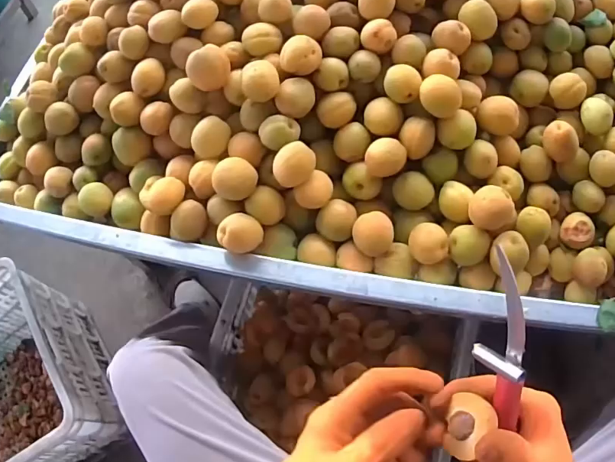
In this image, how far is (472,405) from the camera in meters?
0.260

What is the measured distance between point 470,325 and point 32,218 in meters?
0.606

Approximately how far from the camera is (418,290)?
0.454 m

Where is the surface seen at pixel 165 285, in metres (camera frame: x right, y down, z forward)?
(-0.284, 0.109, 0.907)

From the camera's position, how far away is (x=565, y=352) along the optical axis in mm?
701

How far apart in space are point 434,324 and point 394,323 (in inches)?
2.48

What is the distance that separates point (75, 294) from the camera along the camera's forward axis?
3.146ft

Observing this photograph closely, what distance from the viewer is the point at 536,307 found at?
1.392 feet

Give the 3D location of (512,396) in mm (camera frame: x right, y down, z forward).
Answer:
(125, 103, 256)

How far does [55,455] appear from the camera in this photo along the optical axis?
0.671m

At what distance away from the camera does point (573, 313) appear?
1.371 ft

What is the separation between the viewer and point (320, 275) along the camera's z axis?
1.548 ft

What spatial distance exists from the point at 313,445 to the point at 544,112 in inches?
18.49

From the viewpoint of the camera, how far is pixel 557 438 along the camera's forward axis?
0.258 metres

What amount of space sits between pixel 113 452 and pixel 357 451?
756mm

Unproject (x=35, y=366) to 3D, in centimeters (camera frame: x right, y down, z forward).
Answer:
(-59.9, 30.2, 87.8)
